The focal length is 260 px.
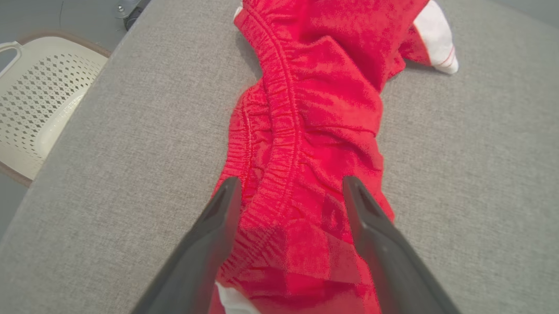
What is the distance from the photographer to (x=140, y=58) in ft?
0.670

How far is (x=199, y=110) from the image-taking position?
0.603 feet

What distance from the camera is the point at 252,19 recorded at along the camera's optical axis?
0.553ft

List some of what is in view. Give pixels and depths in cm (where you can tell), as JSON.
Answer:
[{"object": "gathered elastic waistband", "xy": [283, 123], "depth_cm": 14.5}, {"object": "cream perforated basket", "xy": [27, 102]}]

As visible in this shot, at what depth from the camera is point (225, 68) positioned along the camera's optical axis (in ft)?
0.644

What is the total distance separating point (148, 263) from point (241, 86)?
127 mm

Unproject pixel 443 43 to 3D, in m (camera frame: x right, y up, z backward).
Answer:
(0.119, 0.083, -0.176)

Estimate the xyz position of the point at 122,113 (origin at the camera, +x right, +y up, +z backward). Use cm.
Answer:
(-11.0, 3.0, -18.6)

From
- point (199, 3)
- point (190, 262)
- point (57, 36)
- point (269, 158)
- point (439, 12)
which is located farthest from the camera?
point (57, 36)

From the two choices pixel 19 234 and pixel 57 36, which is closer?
pixel 19 234

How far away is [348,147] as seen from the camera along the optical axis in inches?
5.17

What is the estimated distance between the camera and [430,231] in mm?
157

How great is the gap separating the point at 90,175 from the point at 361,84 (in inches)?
6.89

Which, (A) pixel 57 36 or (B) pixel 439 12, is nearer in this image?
(B) pixel 439 12

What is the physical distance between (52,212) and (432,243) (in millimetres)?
234

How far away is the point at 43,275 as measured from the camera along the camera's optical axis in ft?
0.492

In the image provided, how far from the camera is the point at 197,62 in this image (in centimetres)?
20.0
